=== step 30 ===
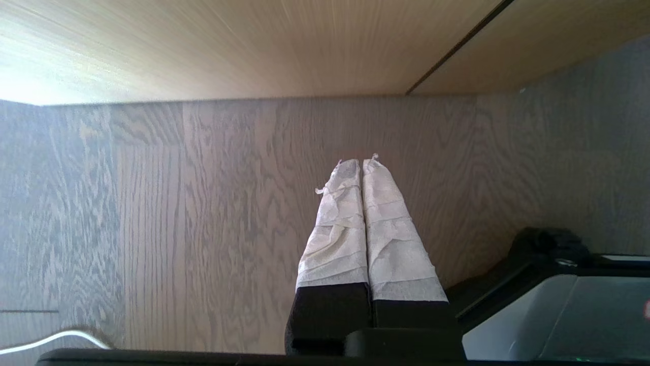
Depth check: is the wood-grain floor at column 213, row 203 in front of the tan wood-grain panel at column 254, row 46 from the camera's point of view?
No
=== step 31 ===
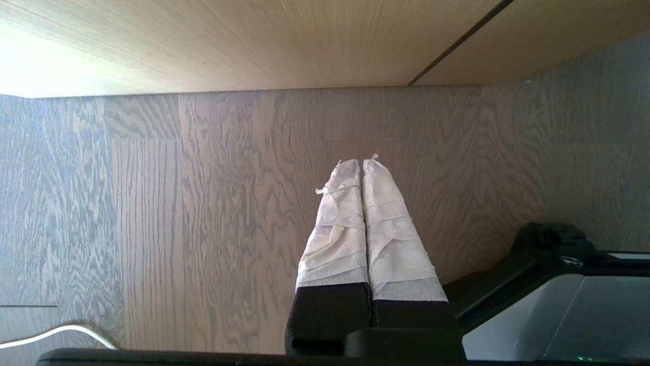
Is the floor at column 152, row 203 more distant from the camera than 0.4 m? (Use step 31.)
Yes
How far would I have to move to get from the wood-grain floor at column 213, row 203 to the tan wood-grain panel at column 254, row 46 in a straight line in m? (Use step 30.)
0.361
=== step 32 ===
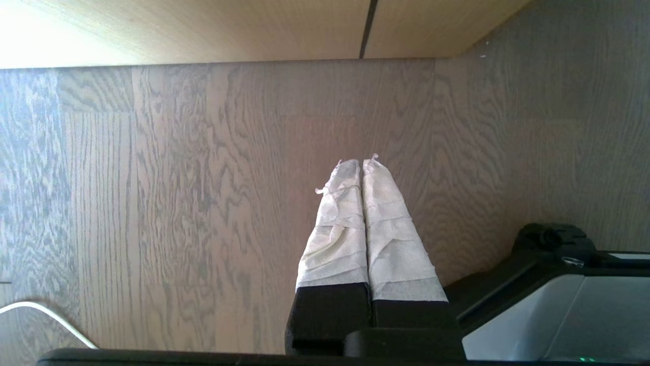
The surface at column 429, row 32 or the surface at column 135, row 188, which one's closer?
surface at column 429, row 32
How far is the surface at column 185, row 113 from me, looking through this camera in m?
0.555
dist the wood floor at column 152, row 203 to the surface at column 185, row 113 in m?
0.169
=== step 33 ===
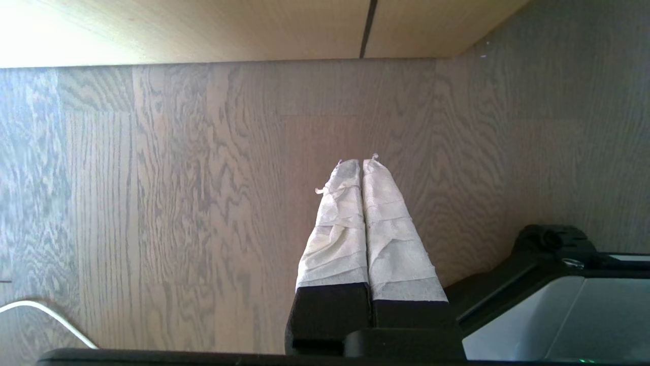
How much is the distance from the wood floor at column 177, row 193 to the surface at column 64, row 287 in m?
0.289
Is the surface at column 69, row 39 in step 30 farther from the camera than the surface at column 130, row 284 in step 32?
No
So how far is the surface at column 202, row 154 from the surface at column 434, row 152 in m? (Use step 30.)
0.402
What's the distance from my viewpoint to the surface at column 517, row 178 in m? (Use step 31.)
0.557
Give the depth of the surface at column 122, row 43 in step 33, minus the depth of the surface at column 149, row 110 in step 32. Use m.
-0.127
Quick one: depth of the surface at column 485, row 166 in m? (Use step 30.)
0.568
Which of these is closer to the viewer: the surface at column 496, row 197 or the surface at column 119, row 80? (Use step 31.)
surface at column 119, row 80
